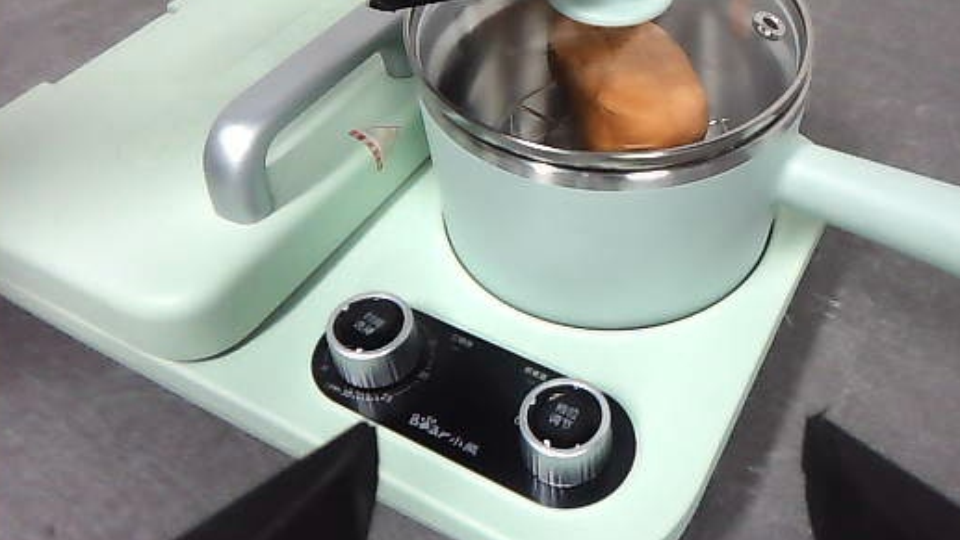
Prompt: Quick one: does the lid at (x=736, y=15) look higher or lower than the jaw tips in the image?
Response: Higher.

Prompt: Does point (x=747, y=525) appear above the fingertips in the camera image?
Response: No.

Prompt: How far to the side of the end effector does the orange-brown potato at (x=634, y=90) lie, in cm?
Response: Right: 1.7 centimeters.

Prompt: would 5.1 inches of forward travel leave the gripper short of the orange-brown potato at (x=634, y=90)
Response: Yes.

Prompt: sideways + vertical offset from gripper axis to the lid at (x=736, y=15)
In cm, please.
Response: Right: 6.1 centimeters / up: 3.6 centimeters.

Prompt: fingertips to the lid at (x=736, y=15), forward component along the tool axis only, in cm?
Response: Approximately 25.3 centimeters.

